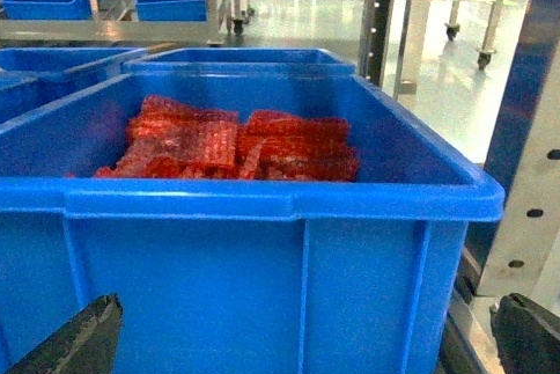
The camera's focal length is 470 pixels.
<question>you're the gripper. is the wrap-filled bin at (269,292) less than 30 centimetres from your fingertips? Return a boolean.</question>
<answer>true</answer>
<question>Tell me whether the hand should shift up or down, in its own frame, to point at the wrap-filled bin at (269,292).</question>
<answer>down</answer>
